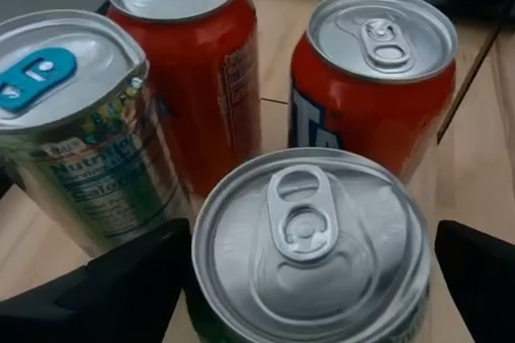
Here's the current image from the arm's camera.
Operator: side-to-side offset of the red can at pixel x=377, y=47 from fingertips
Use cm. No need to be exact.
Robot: Right: 2 centimetres.
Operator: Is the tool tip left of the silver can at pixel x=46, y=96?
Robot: No.
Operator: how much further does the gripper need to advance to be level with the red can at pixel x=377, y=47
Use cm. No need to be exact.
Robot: About 4 centimetres.
